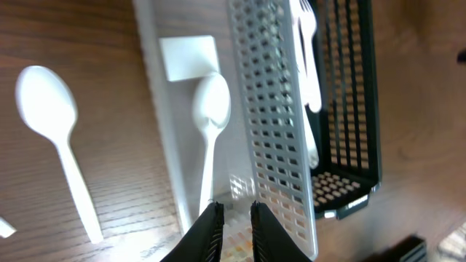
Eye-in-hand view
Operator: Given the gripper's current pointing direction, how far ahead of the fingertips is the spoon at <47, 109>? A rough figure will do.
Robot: 12 centimetres.
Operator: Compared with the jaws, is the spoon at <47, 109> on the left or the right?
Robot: Left.
